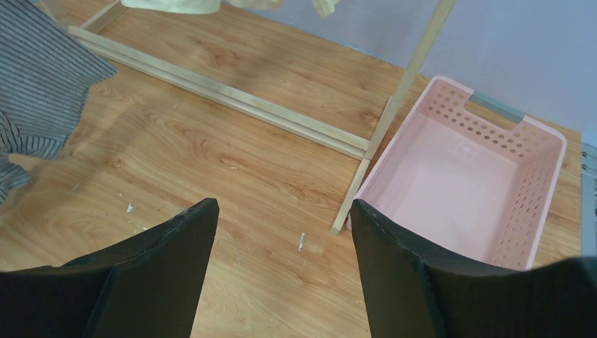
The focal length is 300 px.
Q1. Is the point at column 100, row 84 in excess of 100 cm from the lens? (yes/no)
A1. no

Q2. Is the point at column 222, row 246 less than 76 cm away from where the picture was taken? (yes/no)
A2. yes

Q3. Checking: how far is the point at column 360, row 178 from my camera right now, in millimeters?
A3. roughly 456 mm

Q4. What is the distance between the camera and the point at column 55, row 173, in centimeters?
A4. roughly 45.5 cm

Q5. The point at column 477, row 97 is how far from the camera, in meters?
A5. roughly 0.469 m

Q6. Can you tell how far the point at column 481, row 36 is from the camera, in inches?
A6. roughly 19.5 in

